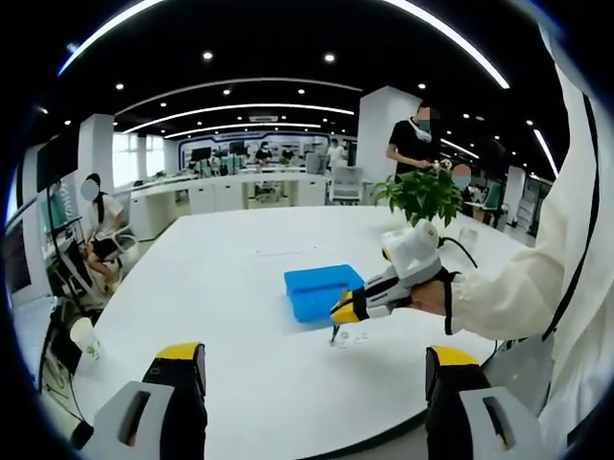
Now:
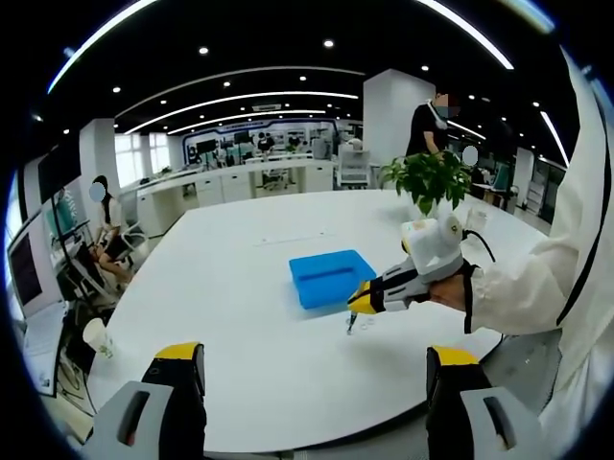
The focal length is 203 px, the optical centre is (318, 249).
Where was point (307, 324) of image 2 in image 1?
[300, 336]
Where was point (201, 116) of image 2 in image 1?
[199, 122]
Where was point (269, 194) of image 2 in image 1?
[260, 205]
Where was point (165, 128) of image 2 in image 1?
[162, 132]
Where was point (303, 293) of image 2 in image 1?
[298, 306]
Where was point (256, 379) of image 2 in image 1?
[250, 390]
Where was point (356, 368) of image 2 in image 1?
[352, 381]
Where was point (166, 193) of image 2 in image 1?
[159, 197]
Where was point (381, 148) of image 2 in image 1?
[374, 165]
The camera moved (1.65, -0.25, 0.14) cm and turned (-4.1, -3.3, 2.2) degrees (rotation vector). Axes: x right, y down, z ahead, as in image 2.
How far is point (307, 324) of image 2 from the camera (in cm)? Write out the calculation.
Same point in image 1: (300, 336)
Lens distortion: too large to triangulate
Depth ≈ 36.3 cm
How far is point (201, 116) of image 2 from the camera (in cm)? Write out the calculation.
Same point in image 1: (199, 122)
Lens distortion: too large to triangulate
Depth ≈ 444.0 cm
